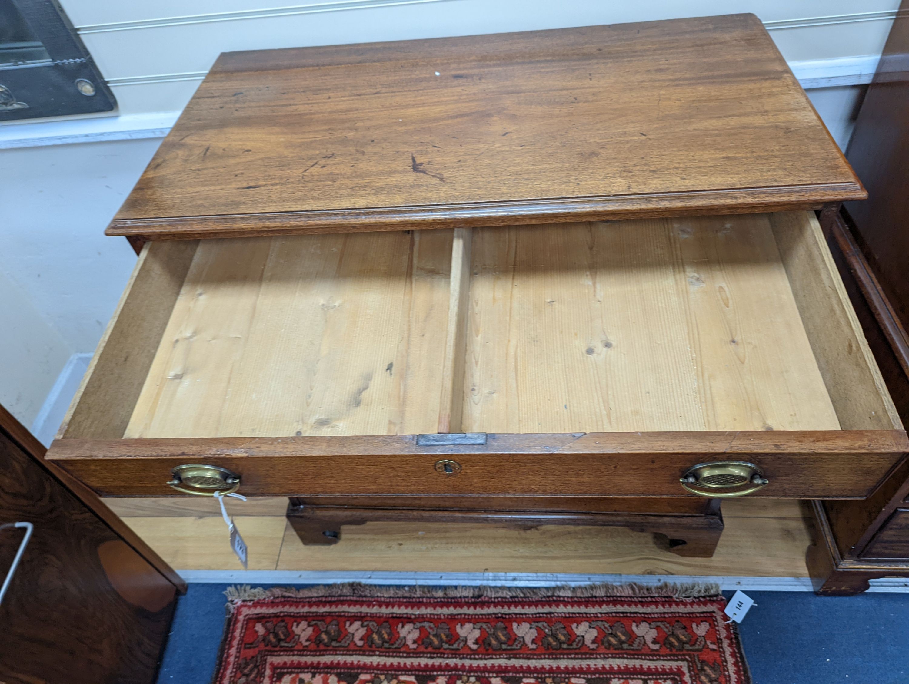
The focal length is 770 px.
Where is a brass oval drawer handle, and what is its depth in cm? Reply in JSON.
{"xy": [724, 479], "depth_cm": 78.0}
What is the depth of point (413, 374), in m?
0.912
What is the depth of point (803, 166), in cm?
83.1
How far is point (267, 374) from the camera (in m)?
0.935
